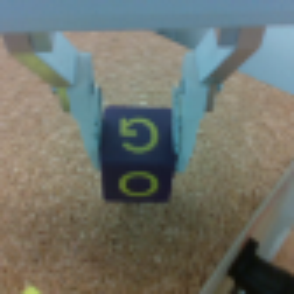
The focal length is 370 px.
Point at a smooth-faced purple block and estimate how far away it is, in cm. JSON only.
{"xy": [138, 159], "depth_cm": 17.6}
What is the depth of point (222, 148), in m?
0.260
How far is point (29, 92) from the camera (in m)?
0.304
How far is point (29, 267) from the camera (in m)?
0.208
